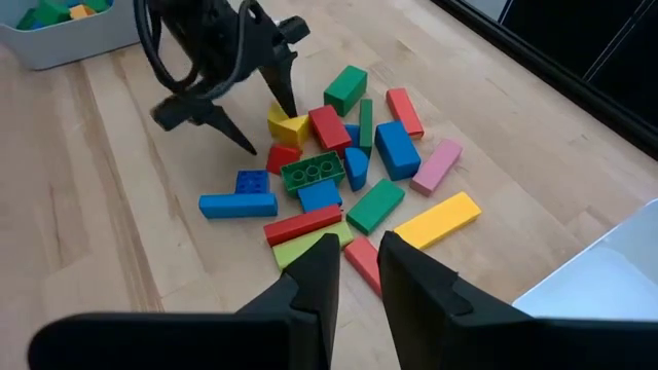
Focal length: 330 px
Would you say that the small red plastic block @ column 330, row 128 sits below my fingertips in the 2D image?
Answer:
Nope.
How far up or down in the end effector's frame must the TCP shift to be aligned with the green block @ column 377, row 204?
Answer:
Move 8.2 cm down.
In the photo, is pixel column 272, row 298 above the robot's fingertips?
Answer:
Nope.
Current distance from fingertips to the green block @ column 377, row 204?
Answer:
My estimate: 23.6 cm.
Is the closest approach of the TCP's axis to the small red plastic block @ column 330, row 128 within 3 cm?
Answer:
Yep.
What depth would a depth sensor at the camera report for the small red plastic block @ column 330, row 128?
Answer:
The depth is 37.6 cm.
